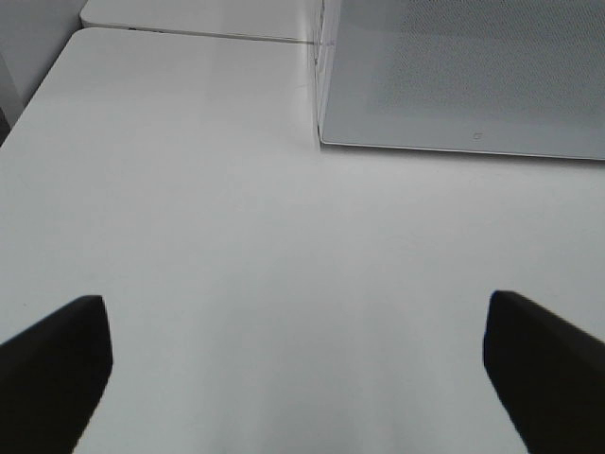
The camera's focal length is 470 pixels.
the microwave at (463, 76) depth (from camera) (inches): 17.5
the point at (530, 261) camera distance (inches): 17.0
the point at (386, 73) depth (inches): 17.5
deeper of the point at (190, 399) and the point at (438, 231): point at (438, 231)
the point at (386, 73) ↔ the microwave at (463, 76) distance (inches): 2.9
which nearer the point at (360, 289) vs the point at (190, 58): point at (360, 289)
